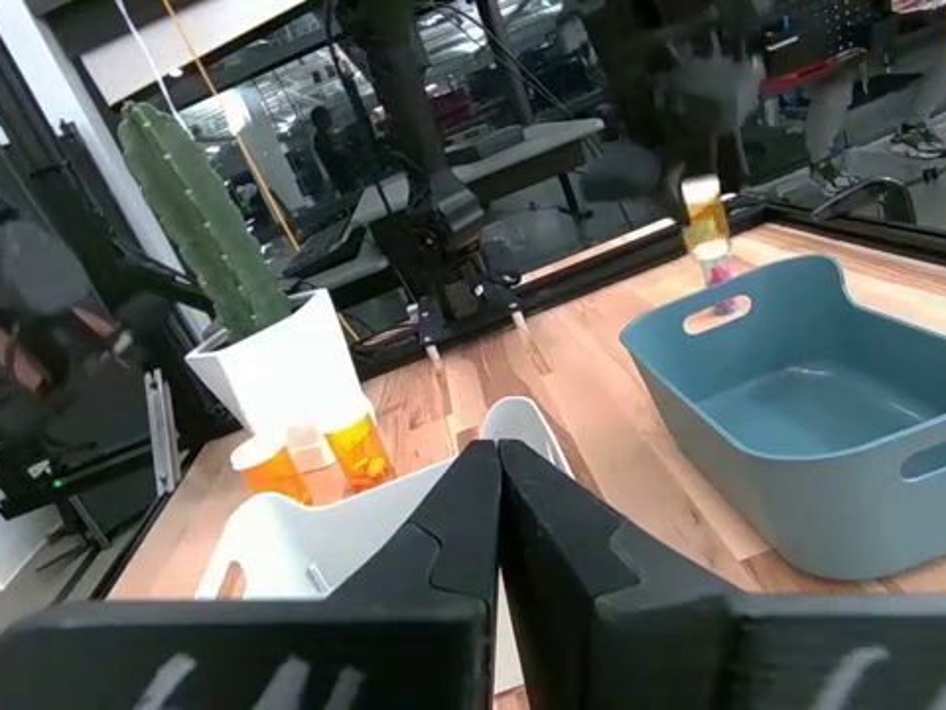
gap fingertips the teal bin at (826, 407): 36cm
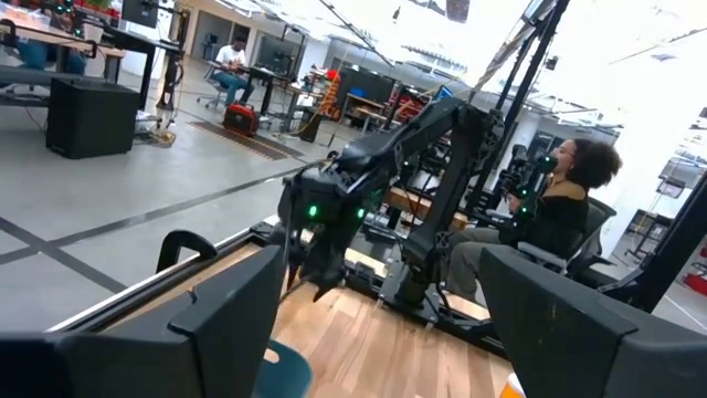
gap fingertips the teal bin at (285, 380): 38cm
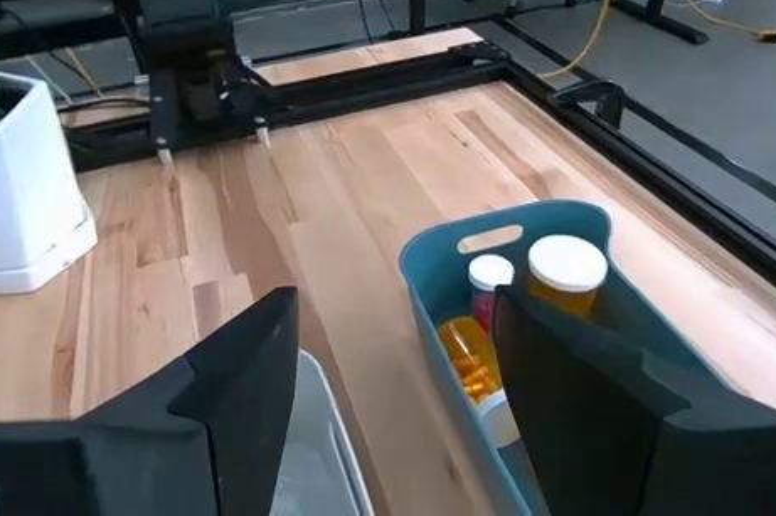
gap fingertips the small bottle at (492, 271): 24cm
